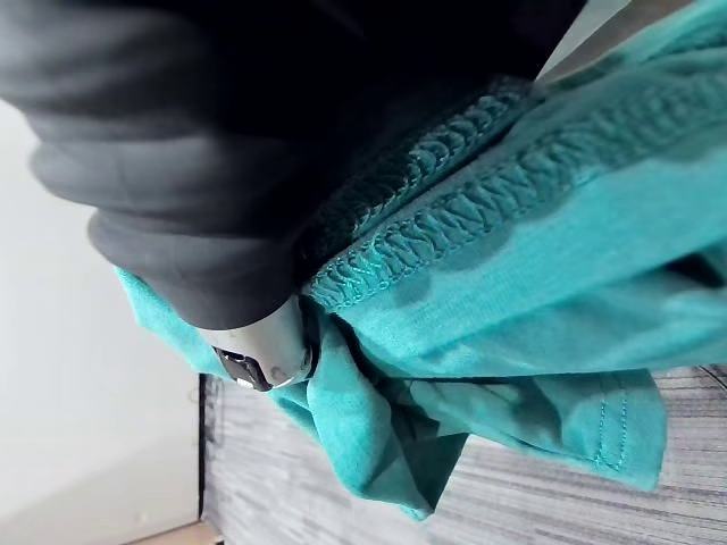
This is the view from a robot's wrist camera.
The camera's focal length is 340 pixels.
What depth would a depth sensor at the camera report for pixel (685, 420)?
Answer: 20.7 inches
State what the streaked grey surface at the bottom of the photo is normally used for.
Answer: Walking on
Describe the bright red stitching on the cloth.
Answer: The stitching is teal, not red.
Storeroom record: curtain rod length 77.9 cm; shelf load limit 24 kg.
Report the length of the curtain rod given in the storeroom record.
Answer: The curtain rod is 77.9 cm long.
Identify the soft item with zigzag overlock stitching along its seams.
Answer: It is a teal fabric garment.
